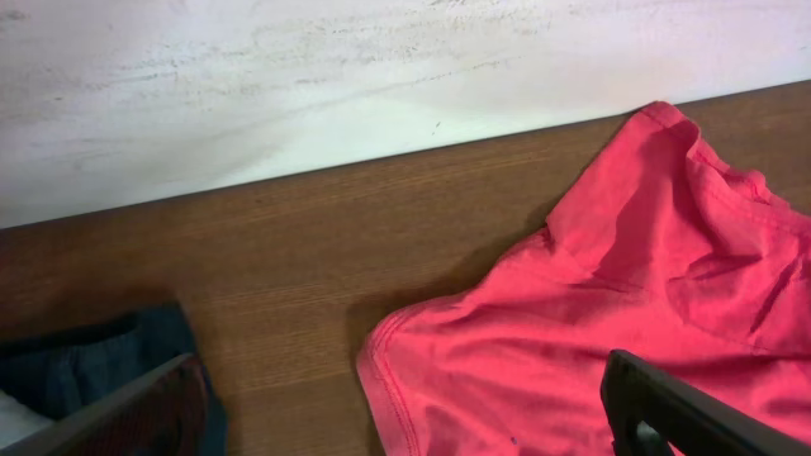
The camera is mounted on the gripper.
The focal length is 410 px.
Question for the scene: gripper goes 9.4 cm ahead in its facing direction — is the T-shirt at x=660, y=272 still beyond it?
yes
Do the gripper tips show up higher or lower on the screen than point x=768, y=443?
higher
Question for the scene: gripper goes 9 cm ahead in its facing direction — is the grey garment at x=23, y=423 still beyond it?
no
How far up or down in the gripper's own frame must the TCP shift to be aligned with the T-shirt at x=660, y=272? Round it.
down by 8 cm
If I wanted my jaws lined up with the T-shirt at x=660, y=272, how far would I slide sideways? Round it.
right by 18 cm
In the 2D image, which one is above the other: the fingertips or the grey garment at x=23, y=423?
the fingertips
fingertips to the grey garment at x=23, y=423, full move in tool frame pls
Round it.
left by 19 cm, down by 11 cm, forward by 7 cm
